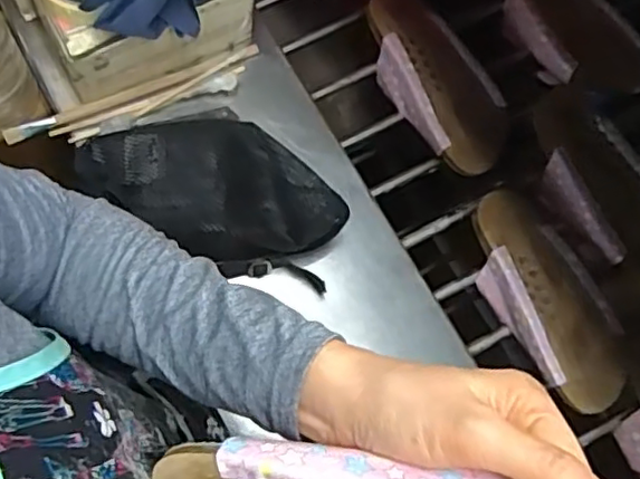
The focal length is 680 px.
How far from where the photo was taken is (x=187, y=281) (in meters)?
0.337

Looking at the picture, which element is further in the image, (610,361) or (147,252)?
(610,361)

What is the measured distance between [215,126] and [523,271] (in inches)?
13.36

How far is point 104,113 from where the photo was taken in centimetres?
68.9

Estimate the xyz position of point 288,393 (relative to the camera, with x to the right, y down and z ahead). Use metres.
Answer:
(-0.014, 0.068, 0.297)

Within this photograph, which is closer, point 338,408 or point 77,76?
point 338,408

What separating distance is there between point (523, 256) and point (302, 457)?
498 mm

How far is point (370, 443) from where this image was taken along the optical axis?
0.909 ft

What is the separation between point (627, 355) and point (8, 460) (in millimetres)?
634

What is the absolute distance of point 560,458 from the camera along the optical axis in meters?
0.248

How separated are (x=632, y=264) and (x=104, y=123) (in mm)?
570

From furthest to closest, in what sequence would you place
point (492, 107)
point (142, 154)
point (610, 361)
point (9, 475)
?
point (492, 107) > point (610, 361) > point (142, 154) > point (9, 475)

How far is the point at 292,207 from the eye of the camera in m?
0.625

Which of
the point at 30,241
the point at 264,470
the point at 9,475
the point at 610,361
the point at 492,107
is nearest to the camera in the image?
the point at 9,475

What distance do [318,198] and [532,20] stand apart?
0.366 m

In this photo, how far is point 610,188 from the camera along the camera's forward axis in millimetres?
771

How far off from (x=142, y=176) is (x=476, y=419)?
1.393ft

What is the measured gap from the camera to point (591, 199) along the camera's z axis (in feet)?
2.510

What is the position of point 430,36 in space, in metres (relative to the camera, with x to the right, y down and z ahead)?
(0.116, -0.220, 0.787)

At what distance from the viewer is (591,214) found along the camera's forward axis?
0.764m

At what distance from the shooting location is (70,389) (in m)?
0.260

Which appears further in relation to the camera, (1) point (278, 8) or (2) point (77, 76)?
(1) point (278, 8)

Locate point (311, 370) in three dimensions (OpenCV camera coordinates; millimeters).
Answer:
(-4, 56, 292)
